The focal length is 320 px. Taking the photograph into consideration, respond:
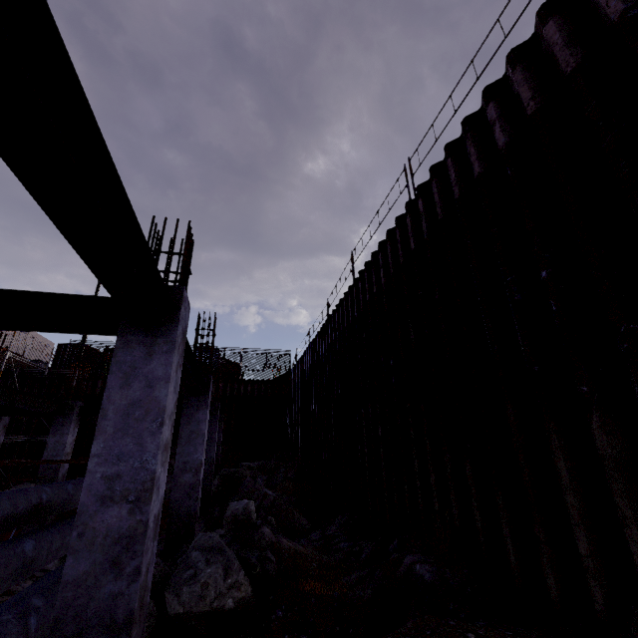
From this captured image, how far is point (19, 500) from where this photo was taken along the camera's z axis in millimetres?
5766

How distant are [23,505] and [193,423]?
126 inches

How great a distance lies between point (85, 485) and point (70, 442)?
36.8 feet

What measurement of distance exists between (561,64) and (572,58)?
0.12m

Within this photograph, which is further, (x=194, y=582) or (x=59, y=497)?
(x=59, y=497)

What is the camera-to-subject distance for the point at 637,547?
267cm

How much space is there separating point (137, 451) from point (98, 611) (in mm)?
1231

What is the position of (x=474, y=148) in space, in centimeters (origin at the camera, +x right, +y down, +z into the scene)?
(245, -270, 504)

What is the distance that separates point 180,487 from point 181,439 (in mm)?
1052

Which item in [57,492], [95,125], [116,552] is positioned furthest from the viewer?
[57,492]

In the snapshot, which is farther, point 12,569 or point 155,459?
point 12,569

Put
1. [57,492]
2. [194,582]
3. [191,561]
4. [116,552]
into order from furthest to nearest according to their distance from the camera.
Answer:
[57,492] > [191,561] > [194,582] > [116,552]

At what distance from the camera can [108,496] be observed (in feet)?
9.65

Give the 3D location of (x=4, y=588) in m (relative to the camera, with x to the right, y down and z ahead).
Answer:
(-4.59, 3.93, 4.65)

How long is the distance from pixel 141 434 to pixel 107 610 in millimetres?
1386

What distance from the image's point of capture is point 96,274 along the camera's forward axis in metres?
2.58

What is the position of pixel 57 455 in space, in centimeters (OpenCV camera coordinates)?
(-900, 468, 1097)

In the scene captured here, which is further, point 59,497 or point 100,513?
point 59,497

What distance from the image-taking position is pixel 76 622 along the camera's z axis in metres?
2.59

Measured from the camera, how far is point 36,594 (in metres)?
3.98

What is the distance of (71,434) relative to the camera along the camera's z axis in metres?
11.4

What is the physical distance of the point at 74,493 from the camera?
7.66 m

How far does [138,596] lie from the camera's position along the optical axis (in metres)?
2.77
